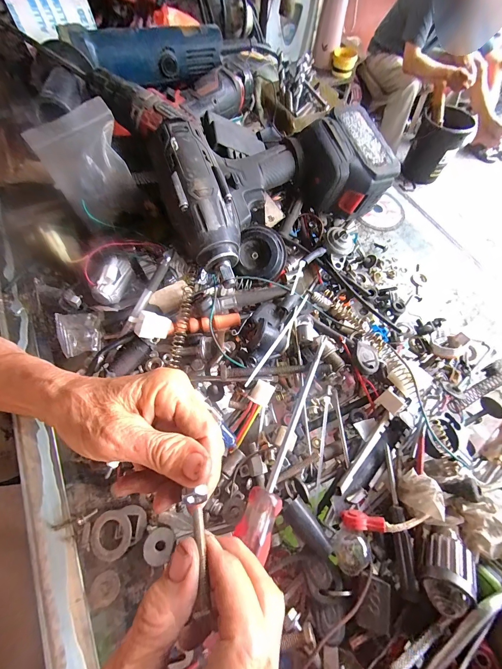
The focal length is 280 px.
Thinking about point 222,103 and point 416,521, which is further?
point 222,103

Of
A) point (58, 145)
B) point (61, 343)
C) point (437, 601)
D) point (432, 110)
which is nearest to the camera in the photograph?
point (437, 601)

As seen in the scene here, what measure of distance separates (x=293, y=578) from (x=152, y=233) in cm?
35.8

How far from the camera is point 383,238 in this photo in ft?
1.250

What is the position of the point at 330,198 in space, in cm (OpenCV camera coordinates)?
(9.7, -16.7, 35.0)

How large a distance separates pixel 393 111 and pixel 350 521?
8.110 feet

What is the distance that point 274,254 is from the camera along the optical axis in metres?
0.317

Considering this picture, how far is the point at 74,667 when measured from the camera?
194mm

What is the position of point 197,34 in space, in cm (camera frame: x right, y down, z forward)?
(-7.9, -44.2, 42.0)

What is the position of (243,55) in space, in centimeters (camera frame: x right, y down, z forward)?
(-1.4, -51.7, 52.7)

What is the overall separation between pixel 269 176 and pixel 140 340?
0.769 feet

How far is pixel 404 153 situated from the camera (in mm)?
2248

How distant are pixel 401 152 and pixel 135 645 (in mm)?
2937

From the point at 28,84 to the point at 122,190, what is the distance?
2.757 feet

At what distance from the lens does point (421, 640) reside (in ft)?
0.577

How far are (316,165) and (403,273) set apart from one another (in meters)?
0.170

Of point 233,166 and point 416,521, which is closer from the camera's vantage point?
point 416,521

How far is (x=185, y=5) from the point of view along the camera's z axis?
0.527m

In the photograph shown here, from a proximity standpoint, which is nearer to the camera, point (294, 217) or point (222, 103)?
point (294, 217)

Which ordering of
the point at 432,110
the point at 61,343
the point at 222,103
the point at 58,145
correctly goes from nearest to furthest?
the point at 61,343
the point at 58,145
the point at 222,103
the point at 432,110

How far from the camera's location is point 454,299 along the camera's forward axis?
0.341 metres

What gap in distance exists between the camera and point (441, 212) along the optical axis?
1.957 m

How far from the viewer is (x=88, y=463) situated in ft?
0.806
